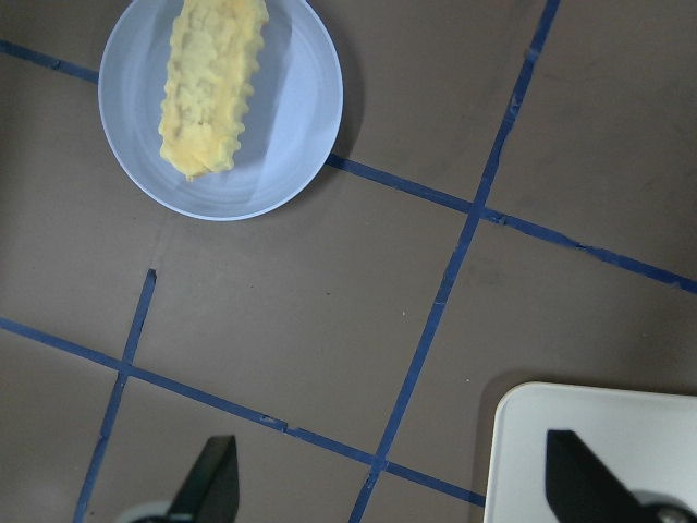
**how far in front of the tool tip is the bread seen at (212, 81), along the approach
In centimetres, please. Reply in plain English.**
To be level with the bread seen at (212, 81), the gripper must still advance 23.8 cm.

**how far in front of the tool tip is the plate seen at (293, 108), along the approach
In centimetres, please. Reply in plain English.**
To be level with the plate seen at (293, 108), the gripper must still advance 28.0 cm.

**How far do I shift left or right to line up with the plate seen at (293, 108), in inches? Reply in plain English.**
To line the gripper up with the plate seen at (293, 108), it needs to move 2.4 in to the left.

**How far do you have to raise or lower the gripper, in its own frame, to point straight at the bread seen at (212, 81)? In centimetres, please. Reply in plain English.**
The gripper's vertical error to the bread seen at (212, 81), expressed in its own frame, is 16.7 cm up.

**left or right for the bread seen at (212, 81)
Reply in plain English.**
To reach the bread seen at (212, 81), the hand has to go left.

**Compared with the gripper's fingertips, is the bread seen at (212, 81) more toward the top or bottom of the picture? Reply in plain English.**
The bread seen at (212, 81) is nearer the top of the picture than the gripper's fingertips.

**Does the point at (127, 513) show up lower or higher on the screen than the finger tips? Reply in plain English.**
In the photo, the point at (127, 513) appears lower than the finger tips.

